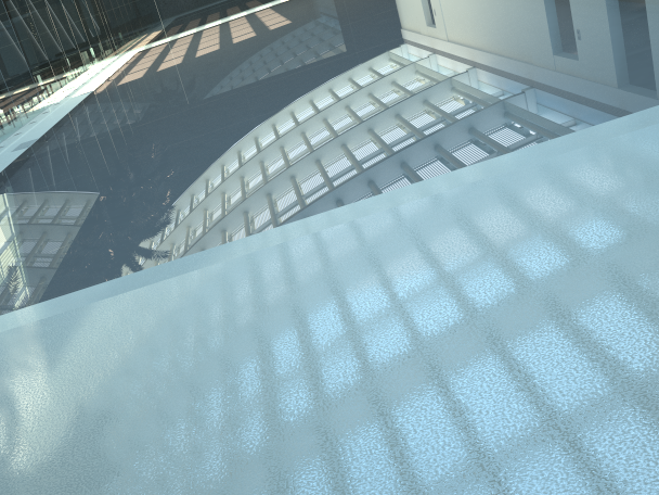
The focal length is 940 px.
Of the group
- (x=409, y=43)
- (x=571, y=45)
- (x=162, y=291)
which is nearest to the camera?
(x=162, y=291)

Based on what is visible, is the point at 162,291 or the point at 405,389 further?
the point at 162,291

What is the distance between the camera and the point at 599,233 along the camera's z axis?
4371 mm

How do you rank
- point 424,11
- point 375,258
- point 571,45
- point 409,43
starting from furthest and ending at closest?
point 424,11, point 409,43, point 571,45, point 375,258

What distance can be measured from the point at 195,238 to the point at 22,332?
157 cm

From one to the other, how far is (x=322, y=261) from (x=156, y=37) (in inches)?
1484

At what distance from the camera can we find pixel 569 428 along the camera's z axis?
2853 mm

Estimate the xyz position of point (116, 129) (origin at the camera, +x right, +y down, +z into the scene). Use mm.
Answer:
(-3297, -1794, 14926)

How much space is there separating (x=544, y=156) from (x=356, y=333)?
2408 millimetres

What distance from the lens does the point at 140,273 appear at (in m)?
6.25

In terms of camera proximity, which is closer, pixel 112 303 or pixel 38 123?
pixel 112 303

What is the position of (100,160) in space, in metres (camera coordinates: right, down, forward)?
(-2.91, -1.10, 12.19)

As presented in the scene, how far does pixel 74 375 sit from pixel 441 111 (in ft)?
15.6

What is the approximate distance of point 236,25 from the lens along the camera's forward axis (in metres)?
33.8

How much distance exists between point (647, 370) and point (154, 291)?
10.6ft

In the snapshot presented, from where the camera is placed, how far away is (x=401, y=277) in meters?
4.57

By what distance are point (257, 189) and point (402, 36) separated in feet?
25.3

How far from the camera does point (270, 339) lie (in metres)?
4.28

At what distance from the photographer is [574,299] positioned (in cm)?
376

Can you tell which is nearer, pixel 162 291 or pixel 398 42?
pixel 162 291

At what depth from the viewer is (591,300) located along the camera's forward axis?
371 centimetres

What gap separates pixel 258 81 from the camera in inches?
591

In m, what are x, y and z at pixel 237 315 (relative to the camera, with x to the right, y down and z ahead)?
(-0.46, 0.34, 4.73)
